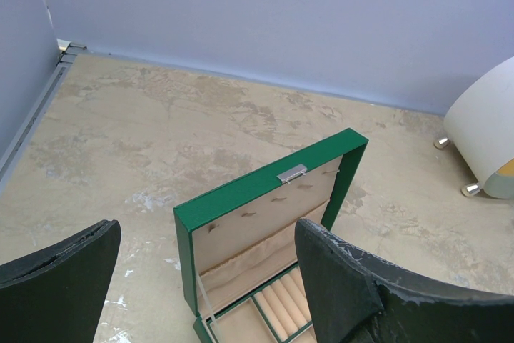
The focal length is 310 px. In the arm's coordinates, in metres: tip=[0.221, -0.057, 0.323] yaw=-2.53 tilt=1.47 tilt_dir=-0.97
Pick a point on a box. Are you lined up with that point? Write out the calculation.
Box: pixel (235, 223)
Spot straight below the gripper: (177, 334)
Offset right in the picture ~ 0.044 m
Offset up in the picture ~ 0.077 m
Picture right, in the arm's axes = (cos(yaw), sin(yaw)) = (cos(-2.53), sin(-2.53)) = (-0.819, -0.574)
Picture up, in the arm's axes = (-sin(yaw), cos(yaw)) = (0.574, -0.819)
Move = offset right * picture right + offset up * picture up = 0.044 * (-0.819, -0.574) + 0.077 * (0.574, -0.819) = (0.008, -0.088) m
New position = tip + move = (0.221, -0.057) + (0.008, -0.088) = (0.229, -0.145) m
Length of the move = sqrt(0.008**2 + (-0.088)**2) = 0.088 m
Lined up (within 0.02 m)? 0.088 >= 0.02, so no
